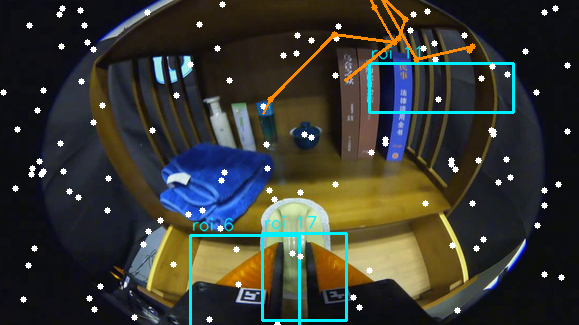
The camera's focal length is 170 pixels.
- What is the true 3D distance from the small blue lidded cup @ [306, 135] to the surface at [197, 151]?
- Looks like 23.9 centimeters.
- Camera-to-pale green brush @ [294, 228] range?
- Close to 13.9 centimeters.
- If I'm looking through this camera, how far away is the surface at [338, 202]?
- It's roughly 25.8 centimeters from the lens.
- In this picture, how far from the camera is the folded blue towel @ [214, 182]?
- 24.8 centimeters or so.
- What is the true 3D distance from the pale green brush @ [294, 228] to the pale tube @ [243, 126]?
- Roughly 34.3 centimeters in a straight line.
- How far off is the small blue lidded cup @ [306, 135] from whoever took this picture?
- I'd say 38.2 centimeters.
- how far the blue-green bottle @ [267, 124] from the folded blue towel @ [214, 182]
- Around 22.0 centimeters, point to point.
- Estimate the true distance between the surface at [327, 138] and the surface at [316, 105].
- It comes to 11.3 centimeters.
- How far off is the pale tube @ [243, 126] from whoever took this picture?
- 41.4 centimeters from the camera.
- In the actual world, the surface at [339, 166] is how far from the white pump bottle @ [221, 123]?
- Roughly 30.5 centimeters.
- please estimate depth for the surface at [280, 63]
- I'd say 39.2 centimeters.
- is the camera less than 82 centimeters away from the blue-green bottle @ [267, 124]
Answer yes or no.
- Yes
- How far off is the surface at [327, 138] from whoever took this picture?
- The surface at [327, 138] sits about 46.3 centimeters away.
